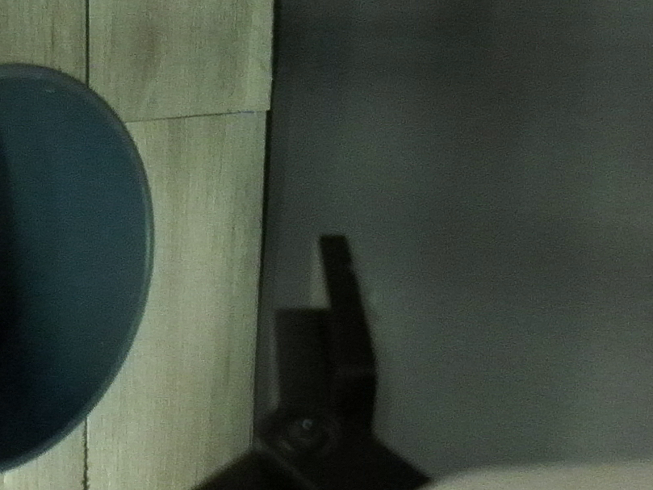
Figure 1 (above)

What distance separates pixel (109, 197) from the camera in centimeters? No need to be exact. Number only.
21
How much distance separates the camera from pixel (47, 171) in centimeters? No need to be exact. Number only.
22
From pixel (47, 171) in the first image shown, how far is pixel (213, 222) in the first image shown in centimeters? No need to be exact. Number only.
28
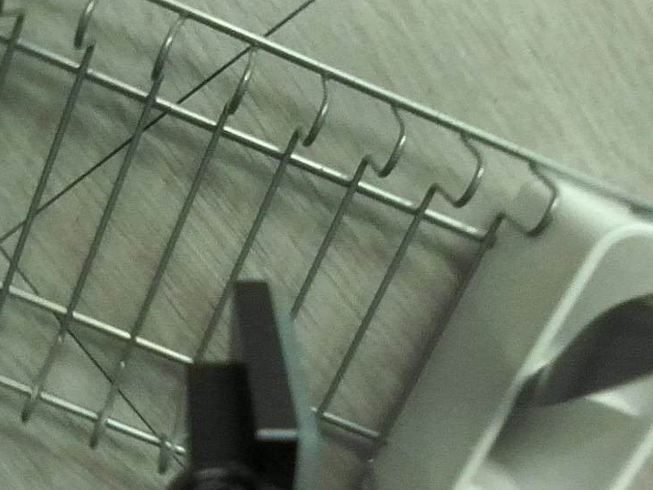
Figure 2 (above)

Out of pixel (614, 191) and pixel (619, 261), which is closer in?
pixel (619, 261)
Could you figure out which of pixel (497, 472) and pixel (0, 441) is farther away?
pixel (0, 441)
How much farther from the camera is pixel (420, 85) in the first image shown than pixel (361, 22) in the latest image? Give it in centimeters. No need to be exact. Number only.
21
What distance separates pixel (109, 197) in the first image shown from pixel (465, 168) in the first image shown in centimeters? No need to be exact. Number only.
37
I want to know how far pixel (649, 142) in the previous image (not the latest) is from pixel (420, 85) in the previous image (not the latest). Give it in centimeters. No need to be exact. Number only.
14
